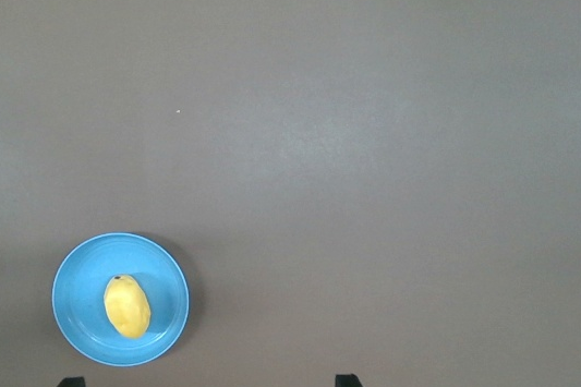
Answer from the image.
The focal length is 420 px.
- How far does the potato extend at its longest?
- I'd put the potato at 90 mm.
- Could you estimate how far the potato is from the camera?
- Approximately 570 mm.
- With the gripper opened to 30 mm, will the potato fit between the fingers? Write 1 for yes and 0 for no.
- 0
